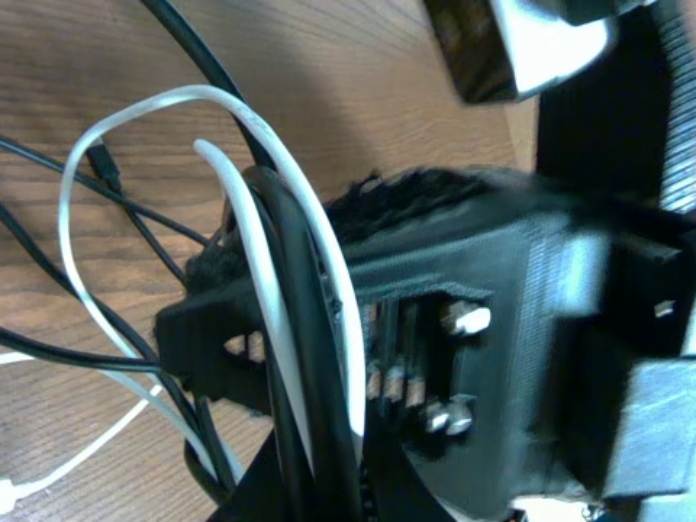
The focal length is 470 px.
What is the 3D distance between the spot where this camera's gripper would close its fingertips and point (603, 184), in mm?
88

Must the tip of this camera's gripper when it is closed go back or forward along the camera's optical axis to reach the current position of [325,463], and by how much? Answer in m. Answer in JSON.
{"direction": "back", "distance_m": 0.030}

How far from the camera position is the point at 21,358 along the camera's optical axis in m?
0.211

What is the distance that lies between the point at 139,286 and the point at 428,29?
55.3cm

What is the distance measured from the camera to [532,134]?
844 mm

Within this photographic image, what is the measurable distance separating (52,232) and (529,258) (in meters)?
0.229

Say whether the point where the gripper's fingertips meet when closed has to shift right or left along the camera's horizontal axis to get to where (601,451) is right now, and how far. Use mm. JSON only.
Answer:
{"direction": "right", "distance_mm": 51}

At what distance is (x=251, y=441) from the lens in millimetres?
307

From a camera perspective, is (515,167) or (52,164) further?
(515,167)

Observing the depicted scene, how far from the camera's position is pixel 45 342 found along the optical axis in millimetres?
220

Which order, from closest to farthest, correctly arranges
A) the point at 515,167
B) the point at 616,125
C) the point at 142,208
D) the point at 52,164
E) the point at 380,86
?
the point at 616,125, the point at 52,164, the point at 142,208, the point at 380,86, the point at 515,167

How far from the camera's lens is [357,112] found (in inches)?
18.40

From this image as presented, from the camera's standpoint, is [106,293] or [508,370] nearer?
[508,370]

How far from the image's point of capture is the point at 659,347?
8.4 cm

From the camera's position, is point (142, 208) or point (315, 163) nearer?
point (142, 208)

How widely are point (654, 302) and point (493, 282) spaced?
2.8cm

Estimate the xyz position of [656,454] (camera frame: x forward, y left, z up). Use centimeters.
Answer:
(8.4, -5.5, -3.4)

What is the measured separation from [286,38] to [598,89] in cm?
34.1

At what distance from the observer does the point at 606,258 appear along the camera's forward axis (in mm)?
92

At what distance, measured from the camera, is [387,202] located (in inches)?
4.98

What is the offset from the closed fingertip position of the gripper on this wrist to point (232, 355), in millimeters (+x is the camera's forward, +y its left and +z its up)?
(0, 19, 14)

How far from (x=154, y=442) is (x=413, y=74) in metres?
0.503

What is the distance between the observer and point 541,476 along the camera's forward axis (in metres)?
0.099

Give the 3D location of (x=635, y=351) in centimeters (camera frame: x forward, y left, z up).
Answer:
(8.4, -5.1, -1.6)

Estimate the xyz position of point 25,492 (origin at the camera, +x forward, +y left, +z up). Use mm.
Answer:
(204, 144, -103)

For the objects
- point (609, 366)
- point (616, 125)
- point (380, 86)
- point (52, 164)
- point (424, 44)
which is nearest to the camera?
point (609, 366)

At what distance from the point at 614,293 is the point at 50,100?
26.7 cm
